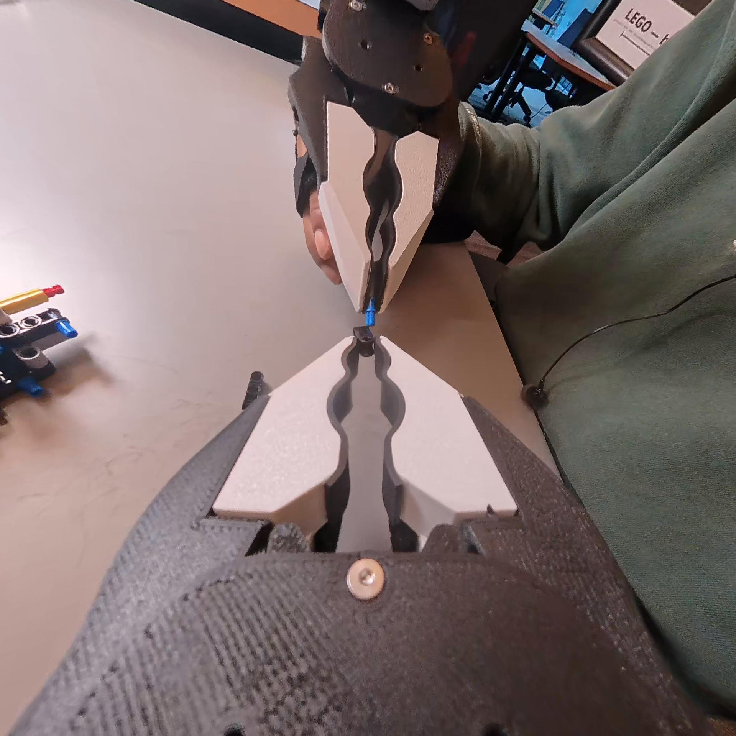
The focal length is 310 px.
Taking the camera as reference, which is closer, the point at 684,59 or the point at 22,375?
the point at 22,375

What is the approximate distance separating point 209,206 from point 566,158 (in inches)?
13.25

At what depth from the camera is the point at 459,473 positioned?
0.072 m

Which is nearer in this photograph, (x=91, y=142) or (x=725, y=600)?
(x=725, y=600)

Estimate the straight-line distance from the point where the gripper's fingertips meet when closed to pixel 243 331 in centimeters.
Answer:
9.3

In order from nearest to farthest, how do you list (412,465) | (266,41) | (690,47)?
1. (412,465)
2. (690,47)
3. (266,41)

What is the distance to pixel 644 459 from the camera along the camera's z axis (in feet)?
0.587

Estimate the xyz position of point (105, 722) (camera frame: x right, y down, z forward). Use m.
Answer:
(-0.031, 0.043, 0.037)

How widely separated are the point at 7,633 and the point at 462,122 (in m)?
0.413

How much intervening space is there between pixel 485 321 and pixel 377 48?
20.8 centimetres

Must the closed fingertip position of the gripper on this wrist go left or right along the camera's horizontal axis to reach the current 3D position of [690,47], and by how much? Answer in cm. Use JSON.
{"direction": "right", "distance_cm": 22.8}

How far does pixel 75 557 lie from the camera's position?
0.398 feet

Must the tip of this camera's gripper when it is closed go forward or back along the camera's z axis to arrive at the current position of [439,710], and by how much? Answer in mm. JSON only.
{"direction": "back", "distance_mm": 114}

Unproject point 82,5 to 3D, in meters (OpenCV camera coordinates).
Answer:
(-0.320, -0.407, 0.346)

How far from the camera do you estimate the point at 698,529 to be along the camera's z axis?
0.157m

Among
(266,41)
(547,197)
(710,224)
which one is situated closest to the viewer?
(710,224)

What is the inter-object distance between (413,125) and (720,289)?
18.9 cm

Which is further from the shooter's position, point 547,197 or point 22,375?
point 547,197

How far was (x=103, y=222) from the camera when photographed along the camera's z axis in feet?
0.679

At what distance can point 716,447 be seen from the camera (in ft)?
0.511

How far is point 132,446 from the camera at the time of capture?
147mm

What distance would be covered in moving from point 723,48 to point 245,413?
0.340m

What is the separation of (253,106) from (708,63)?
404 millimetres

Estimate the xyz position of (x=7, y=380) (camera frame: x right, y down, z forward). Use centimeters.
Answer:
(-16.1, 0.6, 13.8)

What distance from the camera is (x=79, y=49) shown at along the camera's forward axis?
301 millimetres

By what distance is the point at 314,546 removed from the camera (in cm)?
15.0

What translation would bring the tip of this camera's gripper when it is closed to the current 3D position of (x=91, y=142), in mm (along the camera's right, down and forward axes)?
(-216, -162, 89)
